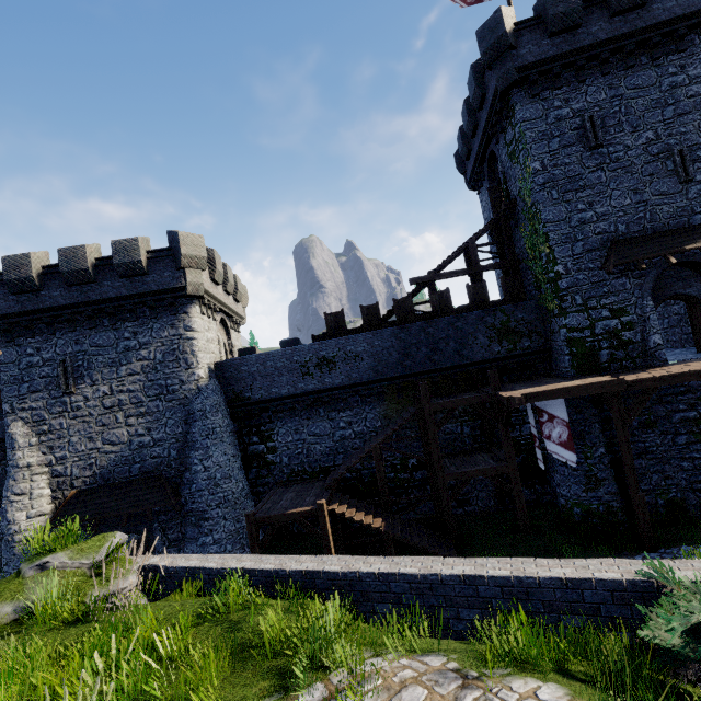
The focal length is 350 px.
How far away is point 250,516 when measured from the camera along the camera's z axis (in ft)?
46.0

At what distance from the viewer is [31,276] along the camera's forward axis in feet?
55.3

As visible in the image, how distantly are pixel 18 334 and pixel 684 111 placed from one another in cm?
3264

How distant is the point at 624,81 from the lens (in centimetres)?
1567

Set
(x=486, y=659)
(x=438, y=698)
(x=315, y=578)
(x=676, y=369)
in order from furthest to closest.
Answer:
1. (x=676, y=369)
2. (x=315, y=578)
3. (x=486, y=659)
4. (x=438, y=698)

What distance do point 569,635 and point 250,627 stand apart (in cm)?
449

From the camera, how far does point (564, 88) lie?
16125 millimetres

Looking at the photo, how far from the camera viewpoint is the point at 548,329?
17.7 m

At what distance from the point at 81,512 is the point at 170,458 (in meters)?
4.34

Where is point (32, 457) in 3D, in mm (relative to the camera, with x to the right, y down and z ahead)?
(-15433, 5180, 17000)

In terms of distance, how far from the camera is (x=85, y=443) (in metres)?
17.4

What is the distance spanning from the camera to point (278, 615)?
5766mm

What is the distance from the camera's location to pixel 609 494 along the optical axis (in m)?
14.0

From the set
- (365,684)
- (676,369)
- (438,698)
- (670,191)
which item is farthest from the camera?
(670,191)

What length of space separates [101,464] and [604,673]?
66.7 feet

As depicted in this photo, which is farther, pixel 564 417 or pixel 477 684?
pixel 564 417

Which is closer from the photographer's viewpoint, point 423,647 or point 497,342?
point 423,647

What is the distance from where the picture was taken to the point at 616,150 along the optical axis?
1566 centimetres

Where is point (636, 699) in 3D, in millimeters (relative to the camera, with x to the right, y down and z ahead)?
(2986, 3637, 3654)

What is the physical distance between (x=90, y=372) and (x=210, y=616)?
16.3 meters

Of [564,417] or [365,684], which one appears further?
[564,417]

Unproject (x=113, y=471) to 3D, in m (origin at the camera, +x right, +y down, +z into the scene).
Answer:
(-11.76, 6.00, 17.38)

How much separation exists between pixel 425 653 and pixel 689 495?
609 inches
